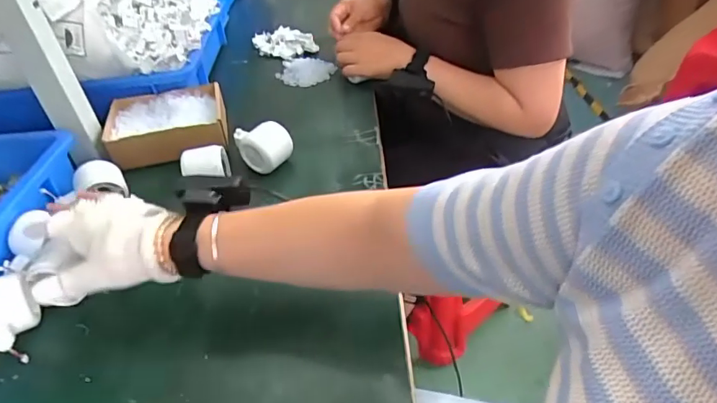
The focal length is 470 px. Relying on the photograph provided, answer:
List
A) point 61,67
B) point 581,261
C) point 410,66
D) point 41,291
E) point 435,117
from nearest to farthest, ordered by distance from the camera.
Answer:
1. point 581,261
2. point 41,291
3. point 61,67
4. point 410,66
5. point 435,117

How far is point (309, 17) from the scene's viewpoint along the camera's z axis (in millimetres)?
1421

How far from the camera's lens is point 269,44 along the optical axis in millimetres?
1027

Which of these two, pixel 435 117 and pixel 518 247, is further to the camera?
pixel 435 117

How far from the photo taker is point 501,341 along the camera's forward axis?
0.67 metres

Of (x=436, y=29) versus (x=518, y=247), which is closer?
(x=518, y=247)

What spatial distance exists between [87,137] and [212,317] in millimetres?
379

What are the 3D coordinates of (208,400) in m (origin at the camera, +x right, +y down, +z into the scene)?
(-0.130, 0.173, 0.408)

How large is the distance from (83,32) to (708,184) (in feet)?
2.68

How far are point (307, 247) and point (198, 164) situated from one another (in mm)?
270

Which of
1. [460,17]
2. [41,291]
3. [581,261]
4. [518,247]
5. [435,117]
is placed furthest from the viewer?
[435,117]

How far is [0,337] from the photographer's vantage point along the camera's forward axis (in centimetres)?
44.9

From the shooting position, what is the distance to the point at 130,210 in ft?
1.58

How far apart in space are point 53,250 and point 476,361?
1.778ft

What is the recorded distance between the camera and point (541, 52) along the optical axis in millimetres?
680

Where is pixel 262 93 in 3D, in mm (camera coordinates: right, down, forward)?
(-173, -194, 848)

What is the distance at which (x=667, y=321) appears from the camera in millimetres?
211

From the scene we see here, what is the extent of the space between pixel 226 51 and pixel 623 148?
956 mm

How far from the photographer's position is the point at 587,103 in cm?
250.8

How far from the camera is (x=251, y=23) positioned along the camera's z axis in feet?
4.10

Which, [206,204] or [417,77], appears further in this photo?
[417,77]

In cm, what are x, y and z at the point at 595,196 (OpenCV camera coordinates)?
(11.9, -0.2, 23.6)

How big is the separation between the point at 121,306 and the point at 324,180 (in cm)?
29.8
